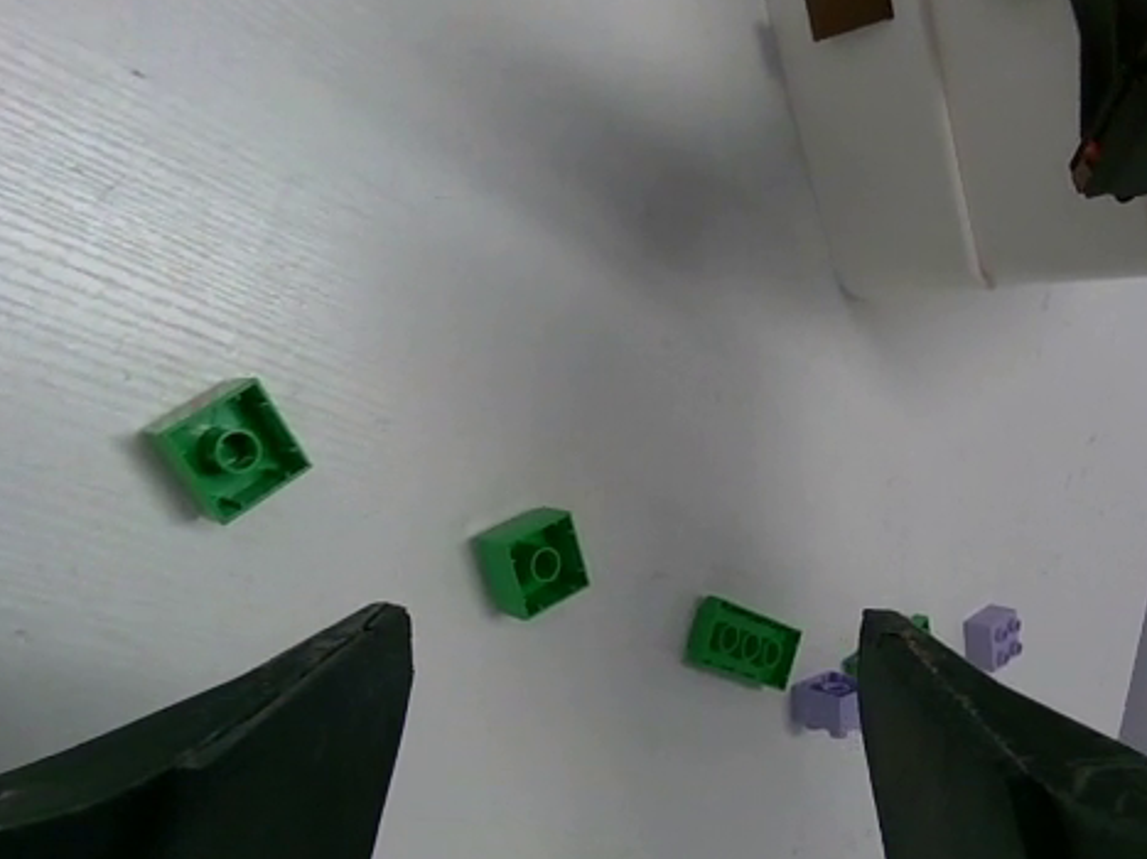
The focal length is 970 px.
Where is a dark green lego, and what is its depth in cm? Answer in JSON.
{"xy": [227, 442], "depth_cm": 28.7}
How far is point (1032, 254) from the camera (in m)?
0.376
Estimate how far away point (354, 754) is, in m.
0.125
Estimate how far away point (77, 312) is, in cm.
26.8
